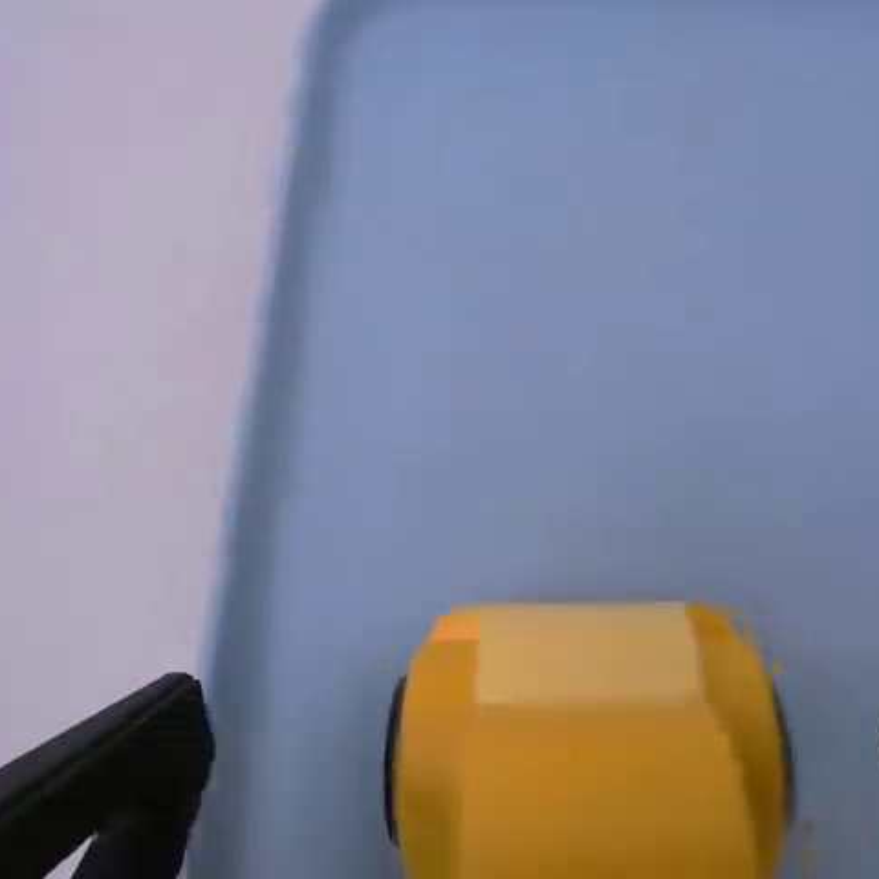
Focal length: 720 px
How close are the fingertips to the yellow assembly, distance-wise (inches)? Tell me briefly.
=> 0.5 inches from the fingertips.
